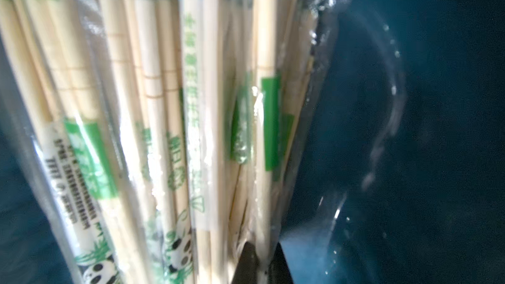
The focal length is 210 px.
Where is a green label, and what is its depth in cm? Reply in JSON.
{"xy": [83, 134], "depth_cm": 6.4}
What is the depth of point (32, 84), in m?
0.063
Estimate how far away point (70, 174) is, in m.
0.074
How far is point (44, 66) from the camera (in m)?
0.062
